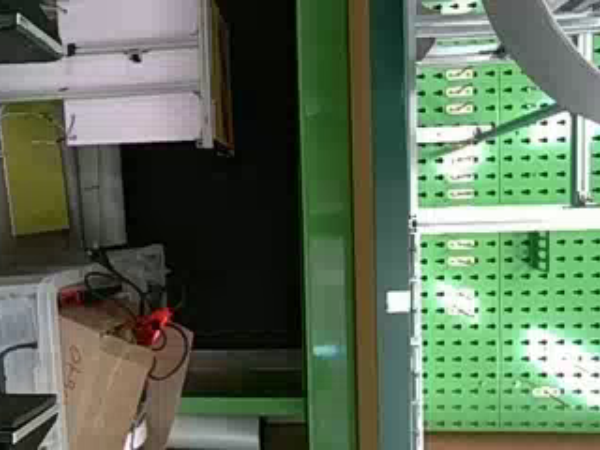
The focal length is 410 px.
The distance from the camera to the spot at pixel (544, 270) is 1.20 m.
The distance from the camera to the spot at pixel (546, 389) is 1.26 m.
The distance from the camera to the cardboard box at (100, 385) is 0.67 m.
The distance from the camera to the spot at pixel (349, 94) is 0.48 m.
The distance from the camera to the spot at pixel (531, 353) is 1.25 m.
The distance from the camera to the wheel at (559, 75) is 0.29 m.
